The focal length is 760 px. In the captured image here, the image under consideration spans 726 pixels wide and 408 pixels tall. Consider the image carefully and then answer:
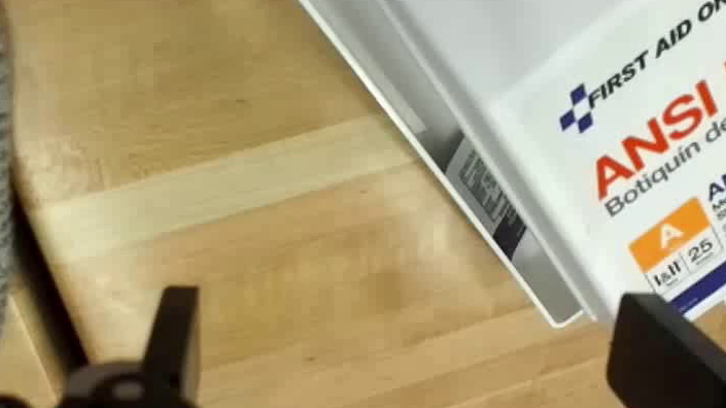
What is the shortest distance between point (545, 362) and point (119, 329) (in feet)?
0.768

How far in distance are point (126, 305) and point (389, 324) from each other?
128 millimetres

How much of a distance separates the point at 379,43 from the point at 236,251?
0.103 m

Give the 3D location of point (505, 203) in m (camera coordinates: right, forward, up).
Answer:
(0.059, 0.331, 0.000)

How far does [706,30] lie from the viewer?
0.252m

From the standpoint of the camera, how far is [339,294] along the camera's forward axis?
13.52 inches

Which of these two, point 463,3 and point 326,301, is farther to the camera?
point 326,301

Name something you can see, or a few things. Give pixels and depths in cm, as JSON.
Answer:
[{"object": "white first-aid kit", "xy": [651, 98], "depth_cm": 25.7}, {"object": "worktop", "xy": [289, 272], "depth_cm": 32.6}]

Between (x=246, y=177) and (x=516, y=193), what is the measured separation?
0.333 ft

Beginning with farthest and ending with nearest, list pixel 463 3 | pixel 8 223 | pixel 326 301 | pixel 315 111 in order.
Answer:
pixel 326 301
pixel 315 111
pixel 8 223
pixel 463 3

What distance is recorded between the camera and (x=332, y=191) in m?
0.312

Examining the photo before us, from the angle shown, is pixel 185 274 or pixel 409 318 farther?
pixel 409 318

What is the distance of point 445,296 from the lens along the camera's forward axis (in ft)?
1.212

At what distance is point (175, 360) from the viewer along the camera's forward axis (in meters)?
0.121

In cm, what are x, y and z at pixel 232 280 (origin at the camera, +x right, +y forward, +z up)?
(-5.6, 31.6, -3.3)

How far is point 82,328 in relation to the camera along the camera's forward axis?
0.298 m

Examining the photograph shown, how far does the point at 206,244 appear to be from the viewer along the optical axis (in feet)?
0.989

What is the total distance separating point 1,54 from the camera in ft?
0.732
